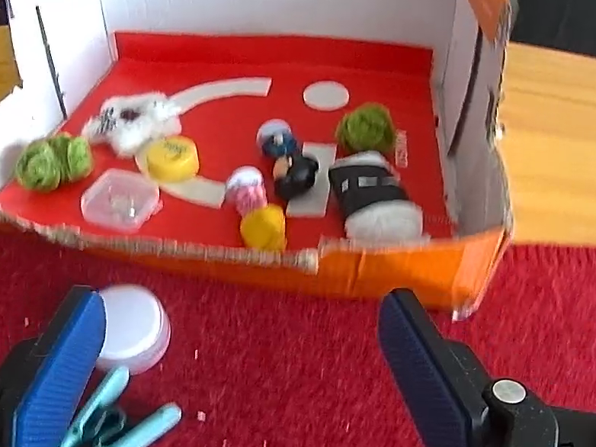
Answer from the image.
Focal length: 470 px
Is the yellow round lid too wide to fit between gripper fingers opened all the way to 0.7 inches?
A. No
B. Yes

B.

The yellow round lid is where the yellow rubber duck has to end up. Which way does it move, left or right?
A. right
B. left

B.

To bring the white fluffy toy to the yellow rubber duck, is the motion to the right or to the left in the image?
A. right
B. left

A.

